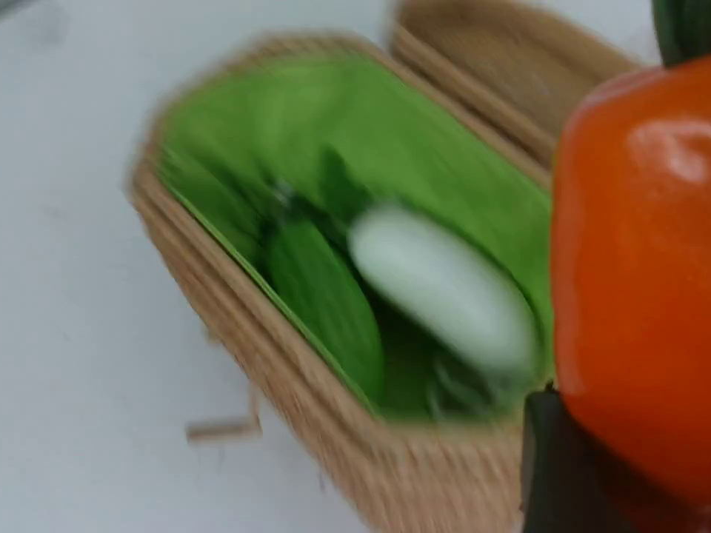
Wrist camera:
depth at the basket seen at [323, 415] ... 28.7 centimeters
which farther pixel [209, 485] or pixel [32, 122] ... pixel [32, 122]
